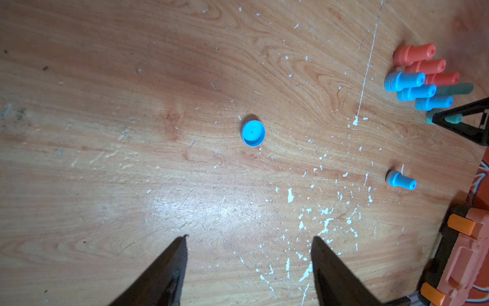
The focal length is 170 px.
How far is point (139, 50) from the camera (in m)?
0.137
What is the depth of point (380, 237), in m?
0.342
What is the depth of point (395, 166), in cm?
31.3
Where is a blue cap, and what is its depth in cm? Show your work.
Location: (253, 129)
Endpoints: (253, 120), (253, 146)
Size in pixels = 146 - 120 = 26 px
Physical size: about 2.7 cm
Distance from the camera = focal length * physical size / size in pixels = 170 * 2.7 / 26 = 17.7 cm
